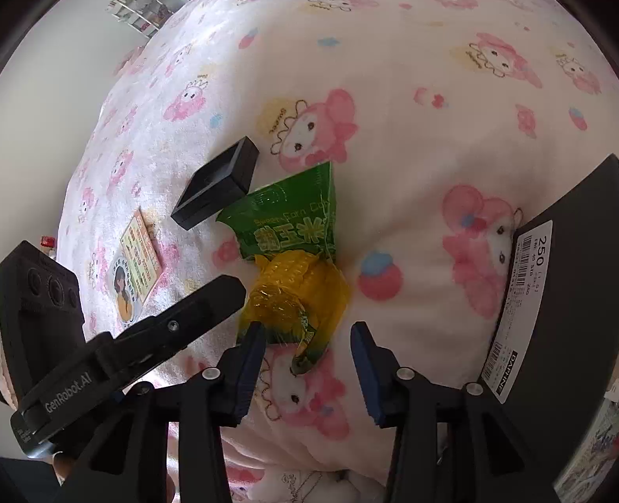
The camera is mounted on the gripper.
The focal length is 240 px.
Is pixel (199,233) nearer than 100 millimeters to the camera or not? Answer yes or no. no
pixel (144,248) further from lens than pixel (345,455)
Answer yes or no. yes
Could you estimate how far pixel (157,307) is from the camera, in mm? Around 201 millimeters.
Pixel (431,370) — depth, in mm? The camera is 118 millimeters from pixel (431,370).
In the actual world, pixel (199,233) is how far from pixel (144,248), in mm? It's about 87 millimeters.
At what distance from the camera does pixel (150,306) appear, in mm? I'd say 204 millimeters.
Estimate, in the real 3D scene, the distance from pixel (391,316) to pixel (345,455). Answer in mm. 105 millimeters
